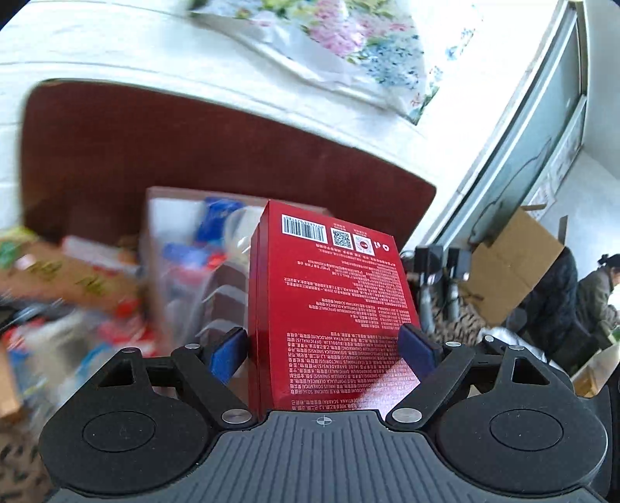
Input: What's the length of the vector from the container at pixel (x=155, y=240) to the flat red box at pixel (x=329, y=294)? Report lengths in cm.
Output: Looks like 20.8 cm.
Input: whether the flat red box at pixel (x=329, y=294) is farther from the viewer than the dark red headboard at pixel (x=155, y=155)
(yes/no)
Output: No.
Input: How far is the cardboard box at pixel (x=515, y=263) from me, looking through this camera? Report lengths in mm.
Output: The camera is 1184 mm from the cardboard box at pixel (x=515, y=263).
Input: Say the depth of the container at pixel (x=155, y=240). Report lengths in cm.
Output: 25.6 cm.
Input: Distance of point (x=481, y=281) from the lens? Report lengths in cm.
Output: Point (x=481, y=281) sits about 130.3 cm away.
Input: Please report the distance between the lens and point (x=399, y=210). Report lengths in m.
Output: Estimated at 0.678 m.
